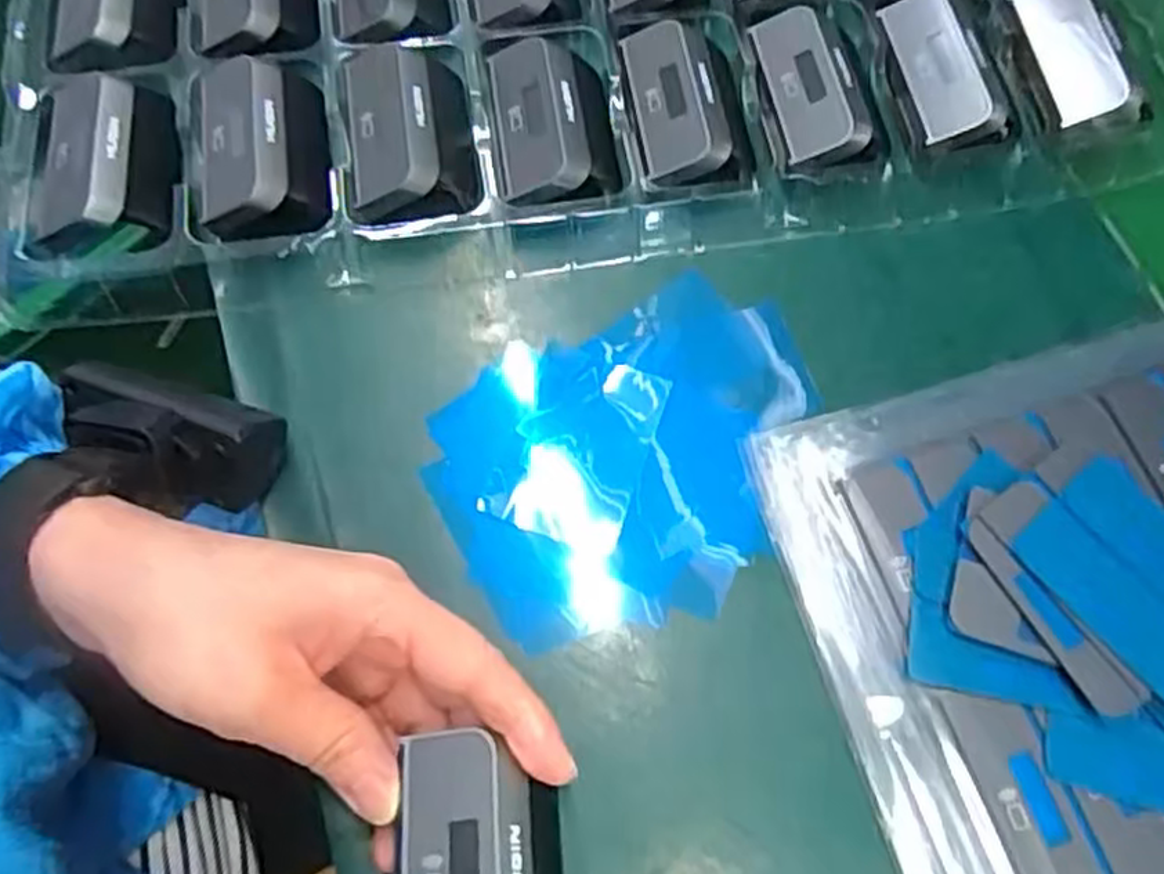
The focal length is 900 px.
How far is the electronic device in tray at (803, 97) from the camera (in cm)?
37.7
